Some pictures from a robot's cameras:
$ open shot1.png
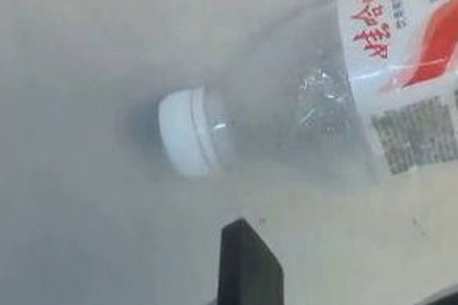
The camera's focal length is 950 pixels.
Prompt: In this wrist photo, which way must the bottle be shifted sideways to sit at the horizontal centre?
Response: Left.

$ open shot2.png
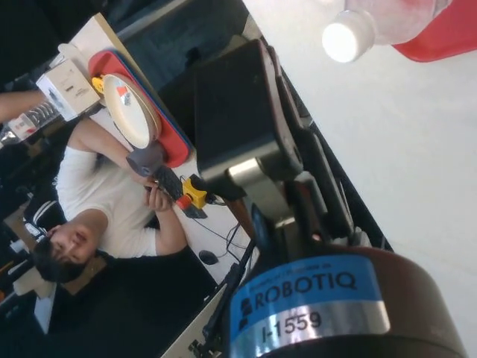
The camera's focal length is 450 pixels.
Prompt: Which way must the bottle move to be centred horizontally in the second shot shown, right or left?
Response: Right.

